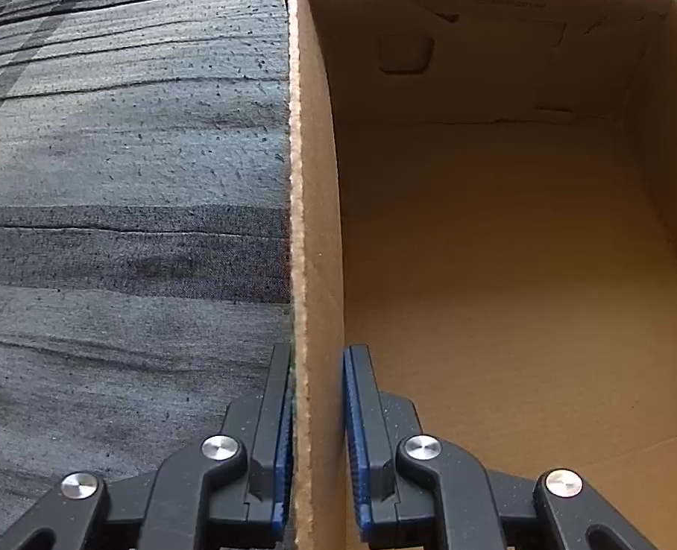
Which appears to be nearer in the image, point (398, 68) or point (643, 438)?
point (643, 438)

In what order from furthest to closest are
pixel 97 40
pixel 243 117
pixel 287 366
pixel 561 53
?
1. pixel 97 40
2. pixel 243 117
3. pixel 561 53
4. pixel 287 366

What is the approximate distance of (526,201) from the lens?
23.1cm

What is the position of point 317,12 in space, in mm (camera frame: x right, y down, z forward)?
(-9, -123, 191)

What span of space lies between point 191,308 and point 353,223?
0.09 metres

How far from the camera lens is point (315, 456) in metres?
0.08

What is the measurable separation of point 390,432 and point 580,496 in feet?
0.13

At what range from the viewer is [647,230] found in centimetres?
22.4

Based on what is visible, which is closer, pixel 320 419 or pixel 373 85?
pixel 320 419

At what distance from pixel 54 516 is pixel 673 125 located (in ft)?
1.01

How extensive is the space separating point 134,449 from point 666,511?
24.9 cm

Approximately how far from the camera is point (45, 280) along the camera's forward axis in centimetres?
20.8

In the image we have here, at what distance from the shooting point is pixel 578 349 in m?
0.20

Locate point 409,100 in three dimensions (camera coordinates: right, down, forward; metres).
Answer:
(0.040, -0.096, 0.241)

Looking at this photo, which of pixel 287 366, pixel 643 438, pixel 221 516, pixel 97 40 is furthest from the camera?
pixel 97 40

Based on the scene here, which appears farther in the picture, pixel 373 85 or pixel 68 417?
pixel 373 85

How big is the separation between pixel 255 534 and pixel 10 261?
0.23m

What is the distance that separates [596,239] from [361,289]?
13.2 centimetres

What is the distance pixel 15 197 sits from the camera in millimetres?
232

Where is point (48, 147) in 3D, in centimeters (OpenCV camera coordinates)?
(-19.1, -8.2, 25.2)

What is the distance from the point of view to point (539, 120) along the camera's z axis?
0.840 feet

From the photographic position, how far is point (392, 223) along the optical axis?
8.83 inches

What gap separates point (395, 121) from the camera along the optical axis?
0.828 ft
